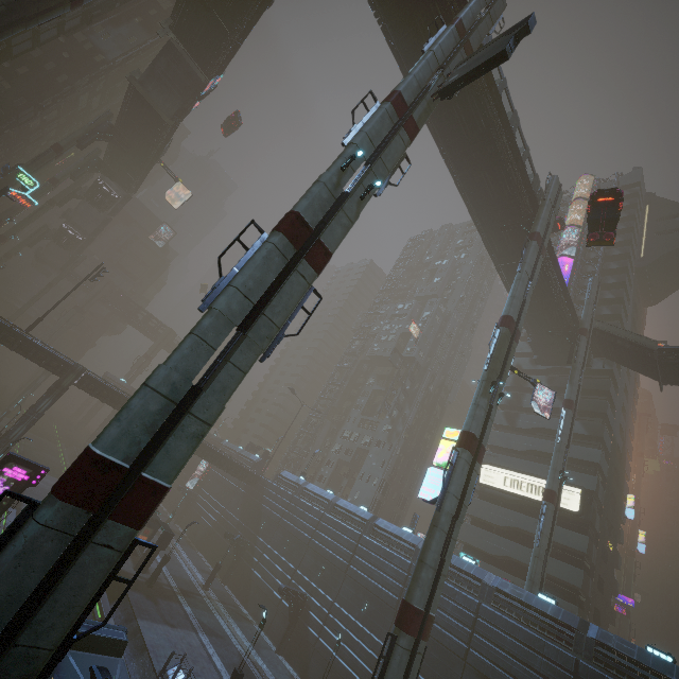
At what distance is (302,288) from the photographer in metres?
11.7

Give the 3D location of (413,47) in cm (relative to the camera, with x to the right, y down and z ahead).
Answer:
(539, -2138, 2483)

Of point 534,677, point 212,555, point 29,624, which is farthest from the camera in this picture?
point 212,555

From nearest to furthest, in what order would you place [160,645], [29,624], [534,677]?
[29,624] < [534,677] < [160,645]

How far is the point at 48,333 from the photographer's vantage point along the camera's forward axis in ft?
223

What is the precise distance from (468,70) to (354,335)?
65.3 m

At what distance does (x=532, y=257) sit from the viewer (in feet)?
85.7

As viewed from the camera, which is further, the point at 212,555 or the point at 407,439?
the point at 407,439

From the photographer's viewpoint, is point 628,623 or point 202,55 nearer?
point 202,55

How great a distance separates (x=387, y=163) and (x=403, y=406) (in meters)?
50.2

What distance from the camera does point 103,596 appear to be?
24.6 meters

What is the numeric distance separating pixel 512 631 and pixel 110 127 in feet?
214

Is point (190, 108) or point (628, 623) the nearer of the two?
point (190, 108)

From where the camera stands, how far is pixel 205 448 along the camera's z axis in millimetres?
43375

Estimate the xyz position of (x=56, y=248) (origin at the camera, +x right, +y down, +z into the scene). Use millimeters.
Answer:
(-56319, -18069, 67625)

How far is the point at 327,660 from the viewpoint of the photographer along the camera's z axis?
2820 centimetres

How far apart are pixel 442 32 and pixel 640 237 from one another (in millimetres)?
56225

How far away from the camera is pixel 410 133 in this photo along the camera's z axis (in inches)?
627

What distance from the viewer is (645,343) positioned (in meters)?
34.1

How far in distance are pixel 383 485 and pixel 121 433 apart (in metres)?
51.9

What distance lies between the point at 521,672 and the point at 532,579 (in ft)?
20.4

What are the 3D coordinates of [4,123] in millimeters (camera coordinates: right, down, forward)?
(-38544, -24861, 39094)

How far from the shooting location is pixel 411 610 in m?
15.7
